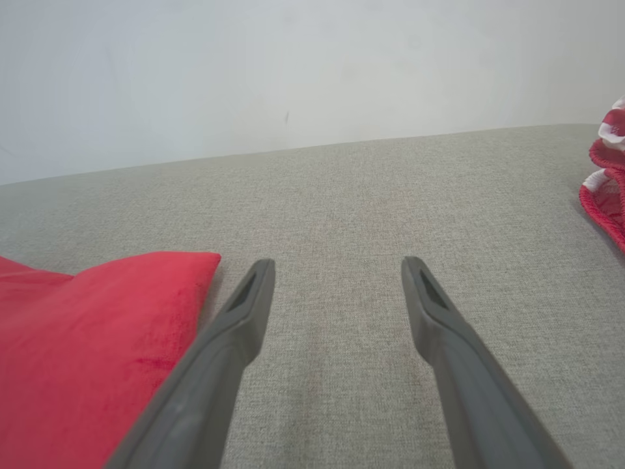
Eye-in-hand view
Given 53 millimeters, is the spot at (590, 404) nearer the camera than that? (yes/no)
no
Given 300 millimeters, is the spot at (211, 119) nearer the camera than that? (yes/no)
no
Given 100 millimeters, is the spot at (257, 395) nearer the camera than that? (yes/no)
no
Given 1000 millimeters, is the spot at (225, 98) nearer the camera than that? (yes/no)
yes
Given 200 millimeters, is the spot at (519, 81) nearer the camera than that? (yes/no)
no
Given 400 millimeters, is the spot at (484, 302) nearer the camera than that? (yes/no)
yes
